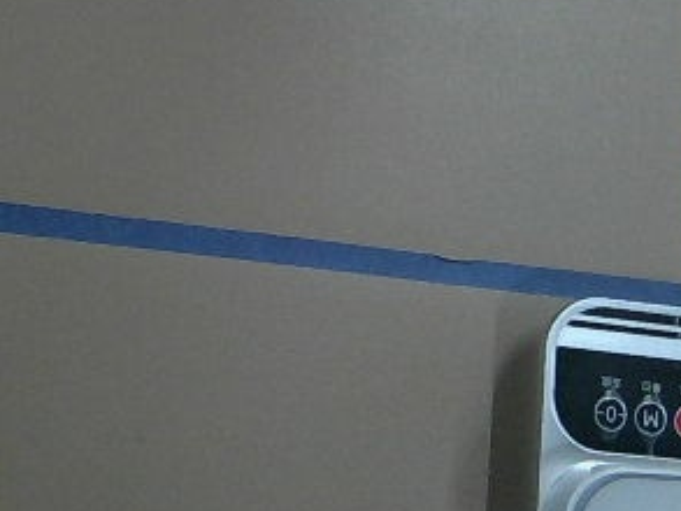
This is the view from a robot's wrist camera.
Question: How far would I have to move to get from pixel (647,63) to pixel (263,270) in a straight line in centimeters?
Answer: Approx. 16.8 cm

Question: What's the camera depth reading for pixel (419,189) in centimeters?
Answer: Approx. 38.7 cm

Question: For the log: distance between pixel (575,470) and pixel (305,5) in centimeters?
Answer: Approx. 18.5 cm

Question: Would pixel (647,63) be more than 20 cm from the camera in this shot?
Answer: Yes

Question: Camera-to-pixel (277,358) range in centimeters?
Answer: Approx. 36.6 cm

